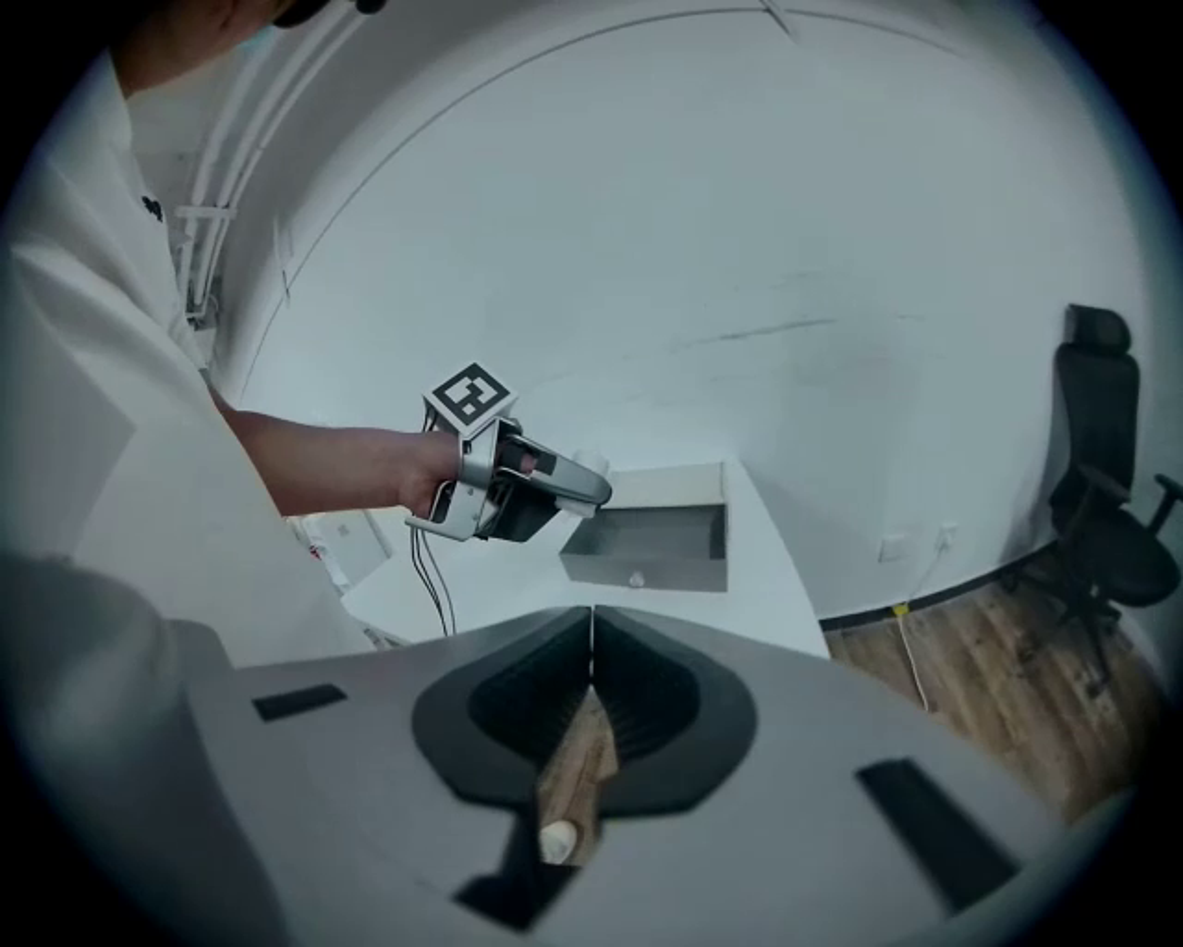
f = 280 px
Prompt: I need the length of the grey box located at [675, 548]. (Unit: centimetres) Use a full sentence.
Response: Tip to tip, the grey box located at [675, 548] measures about 20.6cm.

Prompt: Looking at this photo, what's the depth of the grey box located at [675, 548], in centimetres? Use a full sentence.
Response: The camera sees the grey box located at [675, 548] at a depth of 35.6cm.

